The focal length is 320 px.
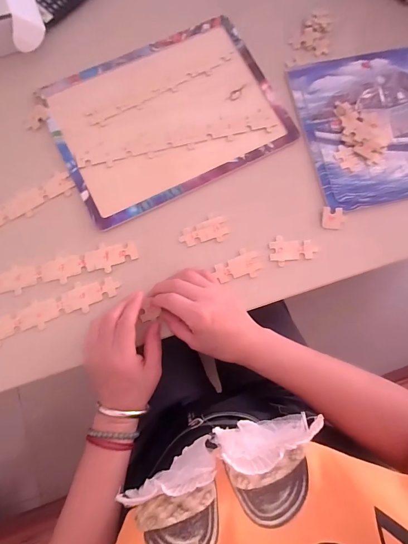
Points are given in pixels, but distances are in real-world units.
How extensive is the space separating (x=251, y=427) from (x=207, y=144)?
0.34 meters

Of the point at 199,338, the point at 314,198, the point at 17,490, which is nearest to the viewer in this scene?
the point at 199,338

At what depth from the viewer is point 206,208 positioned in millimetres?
414

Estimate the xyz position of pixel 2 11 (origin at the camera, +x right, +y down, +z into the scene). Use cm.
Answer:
(-25.4, -32.9, 40.6)

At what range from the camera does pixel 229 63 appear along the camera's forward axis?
450 mm

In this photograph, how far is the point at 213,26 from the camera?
1.511ft

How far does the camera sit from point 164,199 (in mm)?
414

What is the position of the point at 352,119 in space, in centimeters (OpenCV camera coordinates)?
(20.0, -20.6, 43.3)

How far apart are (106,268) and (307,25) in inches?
17.27

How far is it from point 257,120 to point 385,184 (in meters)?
0.19

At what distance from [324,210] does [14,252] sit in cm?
39.4

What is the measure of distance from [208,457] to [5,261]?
0.33m

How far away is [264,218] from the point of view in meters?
0.41

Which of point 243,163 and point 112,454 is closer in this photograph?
point 112,454

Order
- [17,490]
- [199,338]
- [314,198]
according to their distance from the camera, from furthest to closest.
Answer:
[17,490] > [314,198] > [199,338]

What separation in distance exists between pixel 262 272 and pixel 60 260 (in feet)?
0.82

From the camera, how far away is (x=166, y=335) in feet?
1.30

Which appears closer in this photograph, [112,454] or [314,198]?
[112,454]

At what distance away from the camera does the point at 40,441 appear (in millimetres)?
963

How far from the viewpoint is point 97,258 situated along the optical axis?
400 millimetres

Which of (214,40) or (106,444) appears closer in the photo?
(106,444)

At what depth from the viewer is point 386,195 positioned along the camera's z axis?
0.42 metres

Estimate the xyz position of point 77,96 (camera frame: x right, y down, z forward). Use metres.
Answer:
(-0.169, -0.235, 0.432)
